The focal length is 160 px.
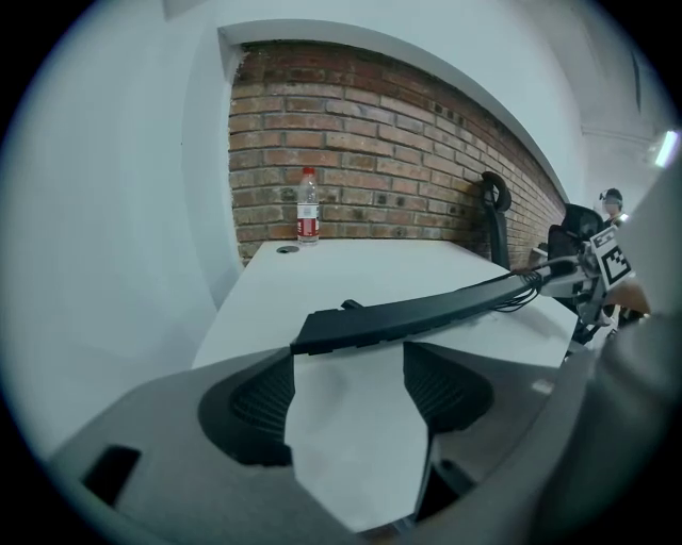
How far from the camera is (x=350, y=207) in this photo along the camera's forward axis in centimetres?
52.3

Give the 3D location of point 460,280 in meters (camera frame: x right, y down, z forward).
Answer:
(0.279, 0.023, 0.339)

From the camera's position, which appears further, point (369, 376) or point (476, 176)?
point (476, 176)

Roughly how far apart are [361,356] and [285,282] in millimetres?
197

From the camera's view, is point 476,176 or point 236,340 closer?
point 236,340

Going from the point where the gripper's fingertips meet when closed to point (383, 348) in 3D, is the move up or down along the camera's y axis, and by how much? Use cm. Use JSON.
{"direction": "down", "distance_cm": 3.9}

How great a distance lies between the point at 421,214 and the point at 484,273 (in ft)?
1.081

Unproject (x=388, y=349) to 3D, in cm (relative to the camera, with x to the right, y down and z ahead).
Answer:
(5.2, 9.3, 17.6)

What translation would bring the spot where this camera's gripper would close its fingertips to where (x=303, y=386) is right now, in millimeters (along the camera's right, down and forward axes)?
(-48, 58, 23)

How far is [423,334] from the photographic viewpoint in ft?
0.619

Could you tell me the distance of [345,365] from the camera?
0.157 meters

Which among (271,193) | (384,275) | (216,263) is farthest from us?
(271,193)

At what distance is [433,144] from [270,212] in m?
0.648

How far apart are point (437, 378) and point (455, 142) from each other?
2.743 feet

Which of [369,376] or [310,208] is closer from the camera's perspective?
[369,376]

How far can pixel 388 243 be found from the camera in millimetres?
558

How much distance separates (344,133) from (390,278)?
0.463 m

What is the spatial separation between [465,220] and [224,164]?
99.2 cm

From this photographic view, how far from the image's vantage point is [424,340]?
167 millimetres

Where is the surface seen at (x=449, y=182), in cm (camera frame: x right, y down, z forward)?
(43.9, -37.3, 56.0)

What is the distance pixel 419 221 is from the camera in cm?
60.9

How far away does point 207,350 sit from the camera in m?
0.147

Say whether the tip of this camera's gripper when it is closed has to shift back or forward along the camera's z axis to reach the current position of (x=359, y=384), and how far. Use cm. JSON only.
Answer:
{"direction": "forward", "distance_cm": 2.8}

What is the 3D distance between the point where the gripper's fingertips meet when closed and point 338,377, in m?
0.065

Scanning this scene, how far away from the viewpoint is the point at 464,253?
52.6cm

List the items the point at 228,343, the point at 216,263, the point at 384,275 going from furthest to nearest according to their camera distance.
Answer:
1. the point at 216,263
2. the point at 384,275
3. the point at 228,343

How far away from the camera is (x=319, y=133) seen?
1.307 feet
